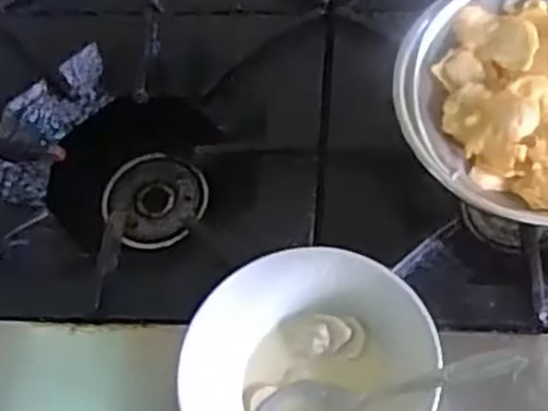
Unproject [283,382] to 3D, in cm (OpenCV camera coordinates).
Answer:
(0.7, 11.6, 53.7)

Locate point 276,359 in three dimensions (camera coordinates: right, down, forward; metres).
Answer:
(0.002, 0.102, 0.544)

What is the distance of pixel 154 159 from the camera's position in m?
0.748

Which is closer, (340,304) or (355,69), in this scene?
(340,304)

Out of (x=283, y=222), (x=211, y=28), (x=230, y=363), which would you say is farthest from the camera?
(x=211, y=28)

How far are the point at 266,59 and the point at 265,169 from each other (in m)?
0.107

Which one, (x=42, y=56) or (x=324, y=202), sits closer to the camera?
(x=324, y=202)

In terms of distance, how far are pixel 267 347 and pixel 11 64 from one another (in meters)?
0.349

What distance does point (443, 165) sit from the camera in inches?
21.06

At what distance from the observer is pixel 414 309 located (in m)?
0.511

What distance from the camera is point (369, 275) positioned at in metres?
0.540

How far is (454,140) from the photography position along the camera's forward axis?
0.550 metres

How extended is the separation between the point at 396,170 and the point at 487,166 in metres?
0.084

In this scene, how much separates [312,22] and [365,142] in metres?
0.127

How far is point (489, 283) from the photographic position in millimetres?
564

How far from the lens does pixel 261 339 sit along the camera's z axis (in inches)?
21.49

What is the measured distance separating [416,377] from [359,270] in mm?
84

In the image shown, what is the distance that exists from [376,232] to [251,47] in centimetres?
20.2

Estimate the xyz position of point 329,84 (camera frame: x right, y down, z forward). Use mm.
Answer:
(45, -98, 658)

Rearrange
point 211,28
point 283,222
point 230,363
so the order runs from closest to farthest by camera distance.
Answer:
1. point 230,363
2. point 283,222
3. point 211,28

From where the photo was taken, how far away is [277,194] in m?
0.620

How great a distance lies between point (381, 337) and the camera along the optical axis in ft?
1.735

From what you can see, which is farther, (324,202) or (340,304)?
(324,202)
